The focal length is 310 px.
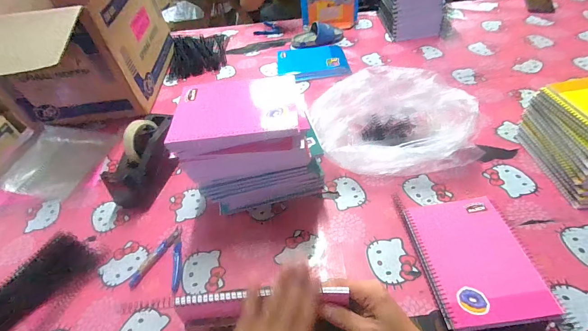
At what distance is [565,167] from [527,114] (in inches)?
5.45

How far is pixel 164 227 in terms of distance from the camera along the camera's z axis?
0.607 metres

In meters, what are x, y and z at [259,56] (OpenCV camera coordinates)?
(-0.116, -0.373, 1.058)

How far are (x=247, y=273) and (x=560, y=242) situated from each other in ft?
1.730

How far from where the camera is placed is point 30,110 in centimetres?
83.7

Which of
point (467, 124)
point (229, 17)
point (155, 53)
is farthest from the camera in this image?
point (229, 17)

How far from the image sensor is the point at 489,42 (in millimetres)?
981

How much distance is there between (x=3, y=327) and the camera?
507 millimetres

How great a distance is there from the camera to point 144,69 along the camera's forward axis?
891 mm

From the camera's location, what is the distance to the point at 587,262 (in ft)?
1.620

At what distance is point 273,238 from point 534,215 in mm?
469

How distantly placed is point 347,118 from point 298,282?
41.4 cm

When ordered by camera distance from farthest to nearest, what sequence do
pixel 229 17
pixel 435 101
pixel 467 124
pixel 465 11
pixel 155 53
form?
1. pixel 229 17
2. pixel 465 11
3. pixel 155 53
4. pixel 435 101
5. pixel 467 124

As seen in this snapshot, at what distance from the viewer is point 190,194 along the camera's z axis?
2.178 ft

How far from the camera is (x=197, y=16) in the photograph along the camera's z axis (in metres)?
2.402

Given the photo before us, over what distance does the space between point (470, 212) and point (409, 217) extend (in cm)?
10.6

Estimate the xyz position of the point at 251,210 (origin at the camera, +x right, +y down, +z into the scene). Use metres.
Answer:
(-0.084, 0.090, 0.616)

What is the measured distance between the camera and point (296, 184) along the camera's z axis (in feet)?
2.024

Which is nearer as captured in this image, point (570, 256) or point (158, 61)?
point (570, 256)

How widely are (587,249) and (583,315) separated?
12.2 cm

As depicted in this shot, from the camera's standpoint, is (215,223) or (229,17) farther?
(229,17)

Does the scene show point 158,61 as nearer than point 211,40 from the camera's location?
Yes

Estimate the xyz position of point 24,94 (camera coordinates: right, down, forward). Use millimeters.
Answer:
(-715, -188, 822)
